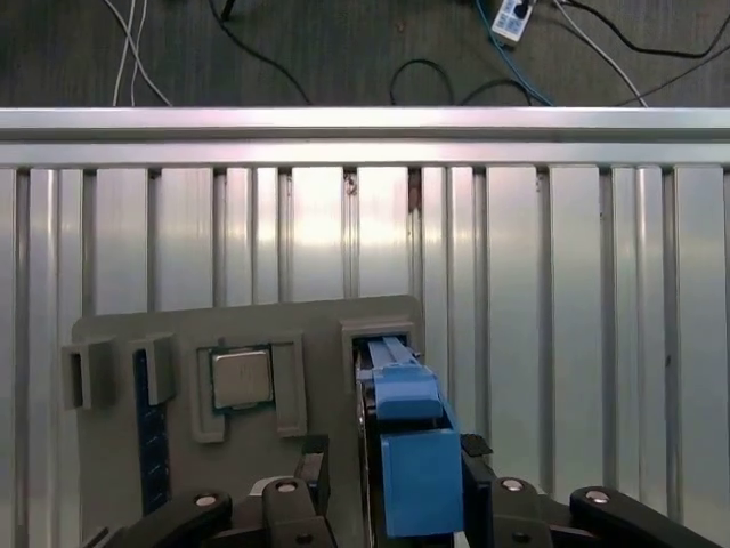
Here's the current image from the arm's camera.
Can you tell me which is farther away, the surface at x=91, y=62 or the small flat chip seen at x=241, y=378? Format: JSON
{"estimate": "surface at x=91, y=62"}

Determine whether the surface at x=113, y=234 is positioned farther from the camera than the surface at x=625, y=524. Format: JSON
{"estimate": true}

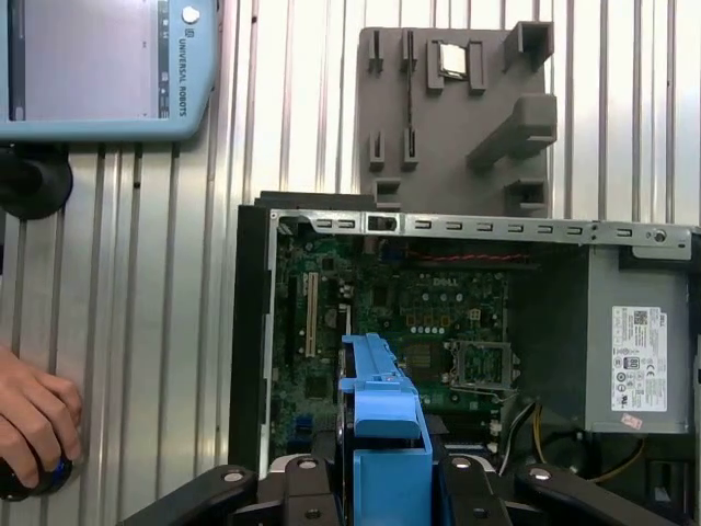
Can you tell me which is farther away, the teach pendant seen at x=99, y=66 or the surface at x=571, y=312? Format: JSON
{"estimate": "teach pendant seen at x=99, y=66"}

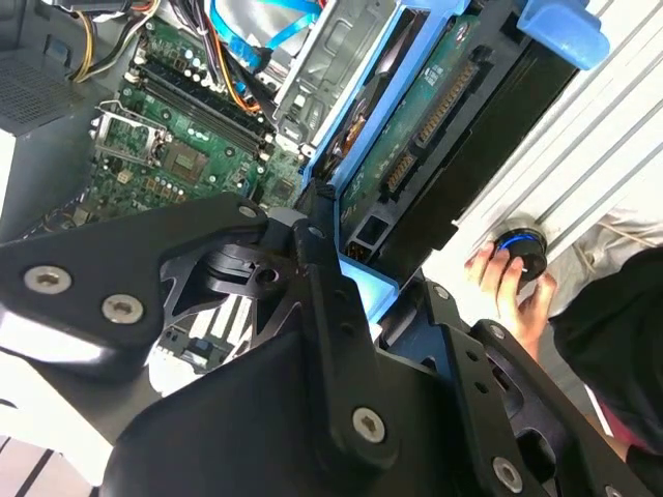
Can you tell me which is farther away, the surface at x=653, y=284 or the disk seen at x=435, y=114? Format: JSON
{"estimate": "surface at x=653, y=284"}

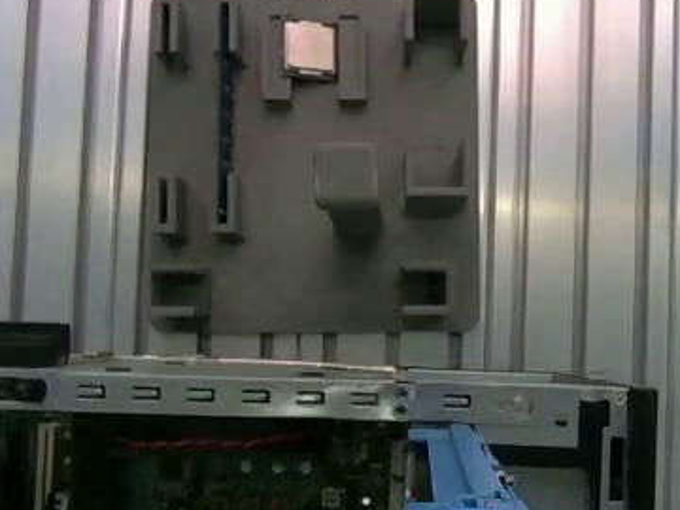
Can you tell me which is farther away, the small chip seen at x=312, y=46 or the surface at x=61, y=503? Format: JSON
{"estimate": "small chip seen at x=312, y=46"}

